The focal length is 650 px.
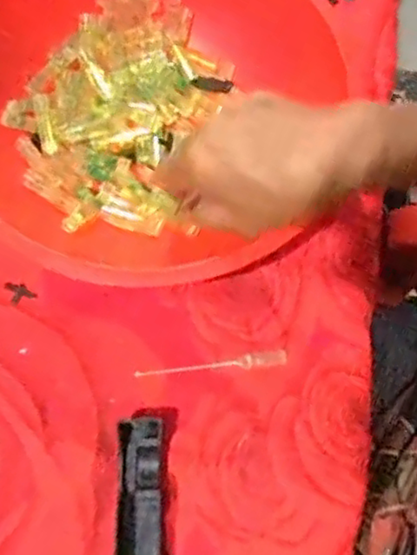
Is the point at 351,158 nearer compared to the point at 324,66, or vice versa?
the point at 351,158

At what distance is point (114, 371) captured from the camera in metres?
0.405

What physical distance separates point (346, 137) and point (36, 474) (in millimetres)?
249

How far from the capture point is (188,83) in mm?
452

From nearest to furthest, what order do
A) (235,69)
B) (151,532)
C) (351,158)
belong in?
(351,158)
(151,532)
(235,69)

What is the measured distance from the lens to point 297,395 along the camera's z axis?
0.405 meters

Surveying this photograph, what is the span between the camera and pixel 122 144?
1.427ft

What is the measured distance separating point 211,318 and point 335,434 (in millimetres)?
99

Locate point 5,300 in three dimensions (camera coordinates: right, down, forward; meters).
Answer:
(-0.124, 0.012, 0.419)

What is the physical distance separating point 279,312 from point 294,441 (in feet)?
0.245

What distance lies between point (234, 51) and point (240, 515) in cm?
29.4

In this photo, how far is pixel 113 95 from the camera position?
44.2 centimetres

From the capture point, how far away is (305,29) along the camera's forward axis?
0.409 metres

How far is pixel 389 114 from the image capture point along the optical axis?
0.321 meters

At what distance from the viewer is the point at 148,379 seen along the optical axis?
40.4 centimetres

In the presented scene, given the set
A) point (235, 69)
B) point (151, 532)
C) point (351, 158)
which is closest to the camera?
point (351, 158)

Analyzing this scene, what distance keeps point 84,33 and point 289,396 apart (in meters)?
0.278

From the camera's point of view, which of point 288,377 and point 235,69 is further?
point 235,69

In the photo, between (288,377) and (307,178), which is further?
(288,377)

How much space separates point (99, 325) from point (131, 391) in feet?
0.147

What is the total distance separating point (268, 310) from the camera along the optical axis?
416mm

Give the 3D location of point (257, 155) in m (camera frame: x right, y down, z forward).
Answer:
(0.025, -0.061, 0.319)

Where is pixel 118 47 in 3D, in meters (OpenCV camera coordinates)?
(-0.064, -0.164, 0.449)
